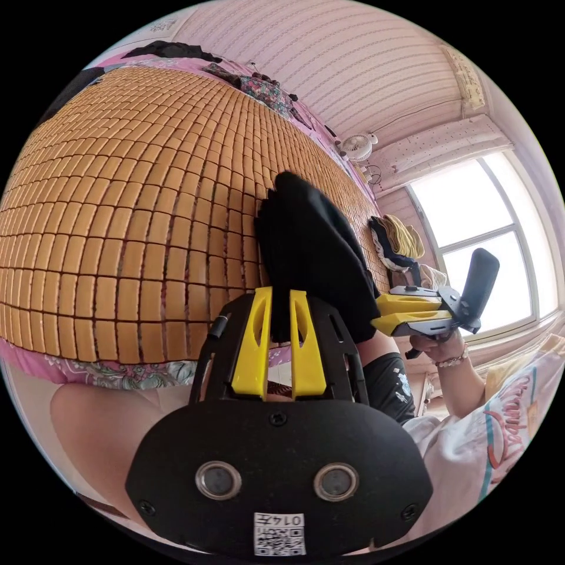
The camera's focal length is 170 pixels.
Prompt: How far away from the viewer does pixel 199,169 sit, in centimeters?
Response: 18.7 cm

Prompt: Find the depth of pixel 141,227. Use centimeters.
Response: 12.8 cm

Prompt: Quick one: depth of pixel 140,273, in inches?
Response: 4.9 in

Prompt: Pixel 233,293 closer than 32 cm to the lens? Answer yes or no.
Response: yes

